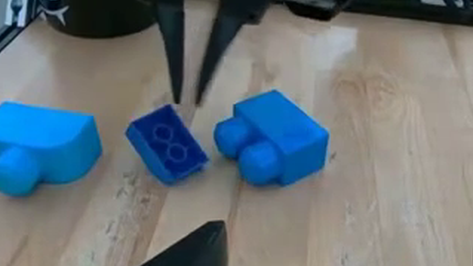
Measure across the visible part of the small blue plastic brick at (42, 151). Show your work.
Physical size ≈ 5.1 cm
Opposite edges: (36, 106), (47, 181)
Size in the image = √((47 − 36)² + (181 − 106)²) = 76 px
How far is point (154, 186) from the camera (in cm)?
31.8
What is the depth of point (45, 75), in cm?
39.6
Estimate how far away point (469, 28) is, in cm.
54.7
